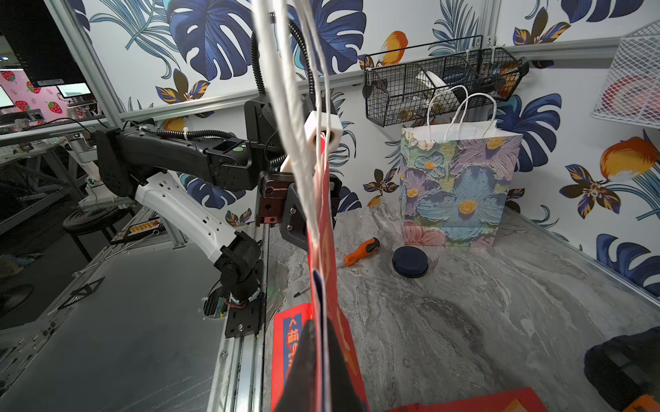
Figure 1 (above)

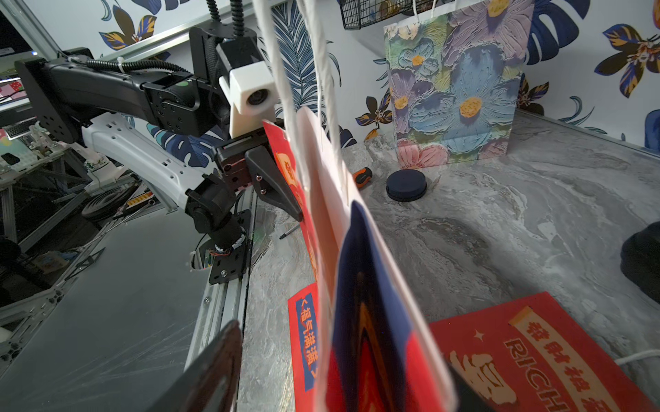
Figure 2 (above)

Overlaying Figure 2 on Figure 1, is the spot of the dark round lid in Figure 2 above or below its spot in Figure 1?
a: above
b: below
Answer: a
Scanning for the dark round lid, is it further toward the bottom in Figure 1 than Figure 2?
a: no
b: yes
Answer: b
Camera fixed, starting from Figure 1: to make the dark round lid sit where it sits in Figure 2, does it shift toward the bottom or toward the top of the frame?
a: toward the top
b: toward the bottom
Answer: a
